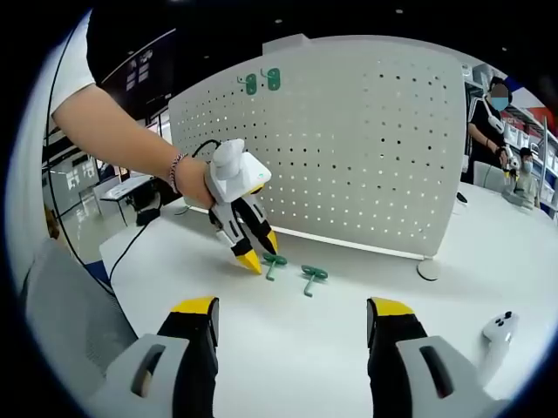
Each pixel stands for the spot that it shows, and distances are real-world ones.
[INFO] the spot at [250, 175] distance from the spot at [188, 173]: 10.0 cm
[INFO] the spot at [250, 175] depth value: 22.5 cm
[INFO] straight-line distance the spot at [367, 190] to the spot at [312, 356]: 25.8 cm
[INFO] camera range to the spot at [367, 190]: 28.5 cm
